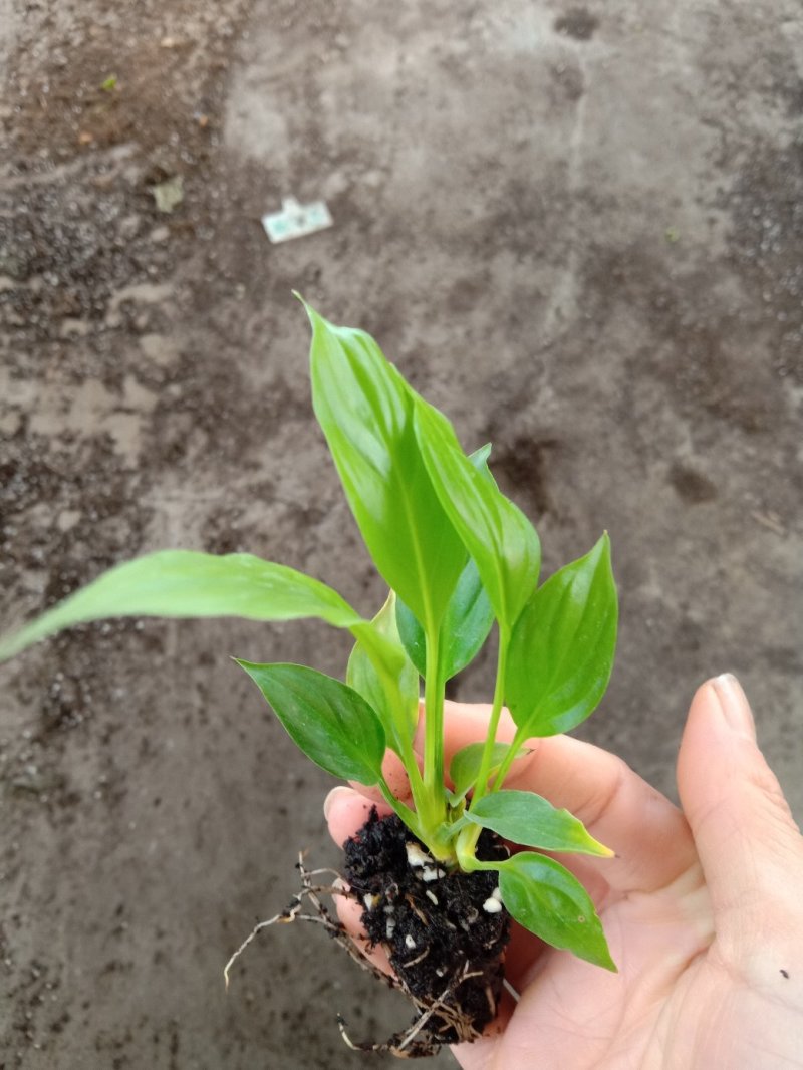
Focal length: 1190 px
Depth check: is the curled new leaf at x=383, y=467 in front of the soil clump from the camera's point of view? yep
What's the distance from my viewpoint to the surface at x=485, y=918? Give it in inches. roughly 10.3 in
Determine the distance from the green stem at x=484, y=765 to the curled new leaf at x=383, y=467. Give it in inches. roughly 2.8 in
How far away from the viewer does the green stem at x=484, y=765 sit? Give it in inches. roughly 9.8 in
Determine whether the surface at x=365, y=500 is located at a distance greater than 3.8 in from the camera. yep
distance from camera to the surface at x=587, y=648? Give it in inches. roughly 9.2 in
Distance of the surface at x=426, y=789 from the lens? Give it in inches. roughly 10.1 in
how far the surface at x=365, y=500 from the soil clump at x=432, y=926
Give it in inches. roughly 4.1 in
